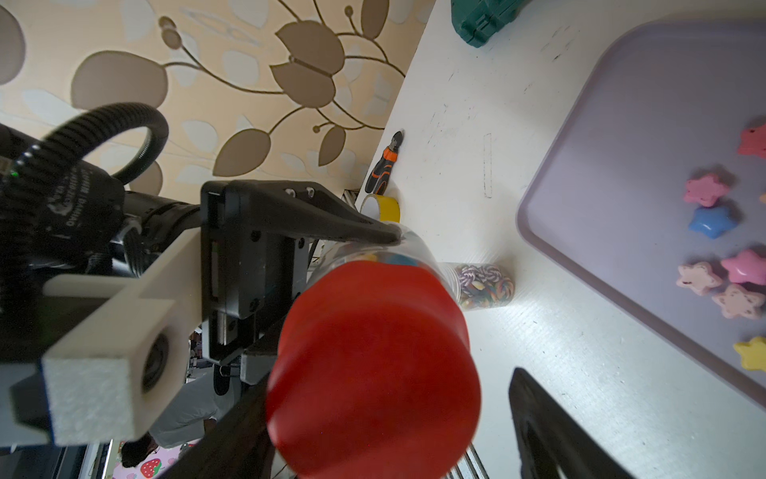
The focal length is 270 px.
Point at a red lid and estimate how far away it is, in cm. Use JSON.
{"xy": [373, 400], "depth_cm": 7.5}
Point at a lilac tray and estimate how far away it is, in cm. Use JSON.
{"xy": [674, 92], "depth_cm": 22.8}
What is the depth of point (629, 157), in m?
0.250
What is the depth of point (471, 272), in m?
0.308
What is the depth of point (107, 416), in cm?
7.4
